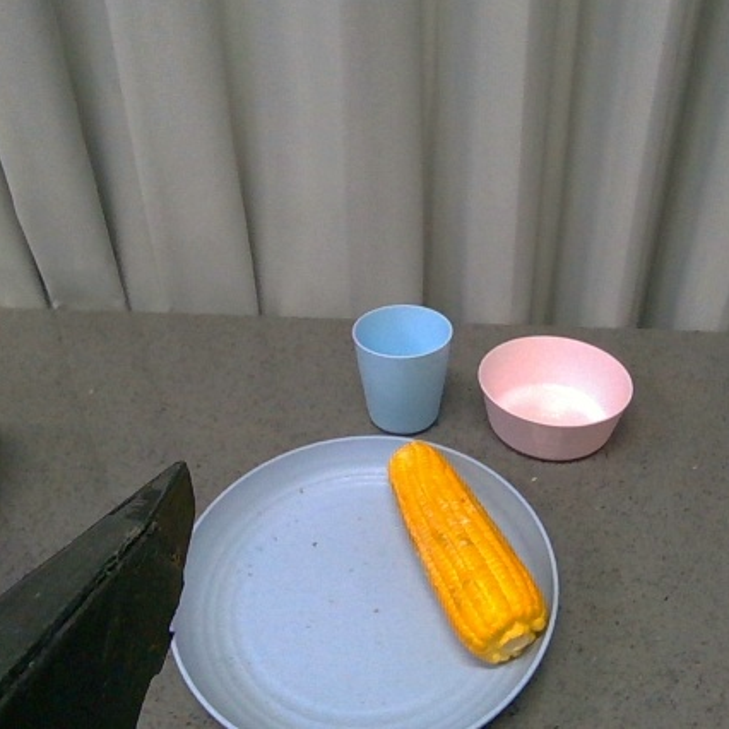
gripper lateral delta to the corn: 2.5 centimeters right
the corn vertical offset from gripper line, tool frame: 23.2 centimeters down
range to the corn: 38.4 centimeters
